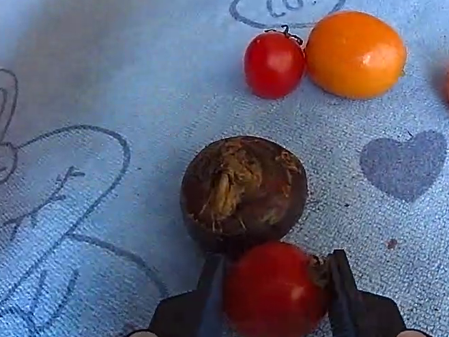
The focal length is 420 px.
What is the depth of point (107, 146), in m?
0.169
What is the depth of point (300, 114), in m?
0.171
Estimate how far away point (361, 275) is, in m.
0.127
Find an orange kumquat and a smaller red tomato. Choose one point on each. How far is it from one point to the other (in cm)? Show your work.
Orange kumquat: pixel (355, 54), depth ≈ 15.6 cm
Smaller red tomato: pixel (273, 65), depth ≈ 16.4 cm
Difference across the image ≈ 3.2 cm
Depth difference = 16.4 - 15.6 = 0.8 cm
Straight-line distance = sqrt(difference across the image^2 + depth difference^2) = sqrt(3.2^2 + 0.8^2) = 3.3 cm
